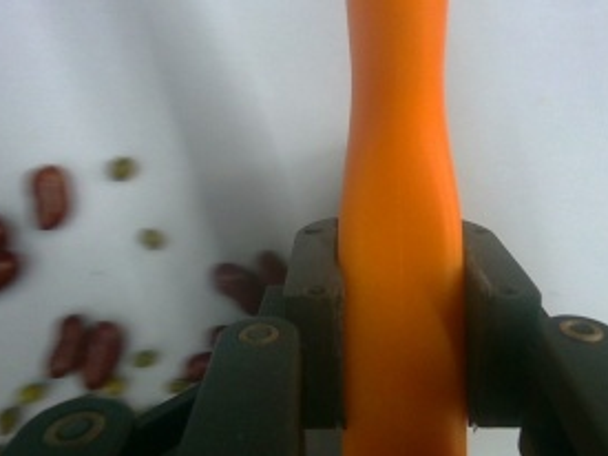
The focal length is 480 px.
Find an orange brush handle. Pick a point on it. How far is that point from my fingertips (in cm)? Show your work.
Where the fingertips would meet: at (393, 293), depth ≈ 11.2 cm
Orange brush handle: at (399, 209), depth ≈ 7.4 cm
Ahead = object depth − fingertip depth = 7.4 − 11.2 = -3.8 cm
Right of the fingertips ≈ -0.2 cm
Down from the fingertips ≈ -1.5 cm
Straight-line distance = √(ahead² + right² + down²) = √((-3.8)² + (-0.2)² + (-1.5)²) = 4.1 cm
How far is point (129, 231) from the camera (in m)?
0.112
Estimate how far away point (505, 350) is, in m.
0.072
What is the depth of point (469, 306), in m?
0.075
